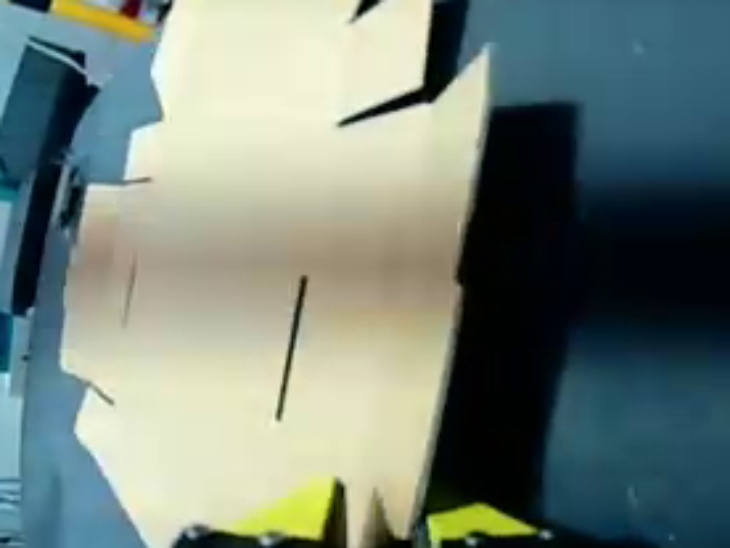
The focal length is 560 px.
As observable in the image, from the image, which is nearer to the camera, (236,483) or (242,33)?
(236,483)

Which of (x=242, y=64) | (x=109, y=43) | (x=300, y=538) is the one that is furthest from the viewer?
(x=109, y=43)

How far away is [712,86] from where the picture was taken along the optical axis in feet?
0.281

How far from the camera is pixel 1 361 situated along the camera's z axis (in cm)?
232.1

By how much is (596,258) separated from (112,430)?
0.939 ft

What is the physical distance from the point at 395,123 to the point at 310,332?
6.5cm

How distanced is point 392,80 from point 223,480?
0.139 meters

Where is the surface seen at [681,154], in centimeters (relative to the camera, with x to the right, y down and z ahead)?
(5.9, -2.2, 9.0)

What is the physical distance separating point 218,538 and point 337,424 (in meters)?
0.063

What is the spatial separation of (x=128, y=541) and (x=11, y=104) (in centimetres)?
127.0

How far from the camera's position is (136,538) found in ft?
0.846

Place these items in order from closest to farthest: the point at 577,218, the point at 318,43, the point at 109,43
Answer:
1. the point at 577,218
2. the point at 318,43
3. the point at 109,43

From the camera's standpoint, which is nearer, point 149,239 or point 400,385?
point 400,385

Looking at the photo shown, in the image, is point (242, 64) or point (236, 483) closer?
point (236, 483)

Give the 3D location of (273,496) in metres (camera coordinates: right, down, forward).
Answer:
(-0.027, 0.065, 0.151)

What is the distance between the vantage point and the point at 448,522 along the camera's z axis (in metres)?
0.090

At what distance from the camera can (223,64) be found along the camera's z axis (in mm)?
262

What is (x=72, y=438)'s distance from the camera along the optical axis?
398mm

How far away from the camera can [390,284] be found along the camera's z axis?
137 mm

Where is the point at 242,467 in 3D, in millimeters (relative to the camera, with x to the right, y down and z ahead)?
(-40, 62, 169)

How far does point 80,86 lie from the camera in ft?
4.064

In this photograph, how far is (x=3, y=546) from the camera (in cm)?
152.5

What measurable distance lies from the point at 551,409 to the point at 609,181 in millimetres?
46
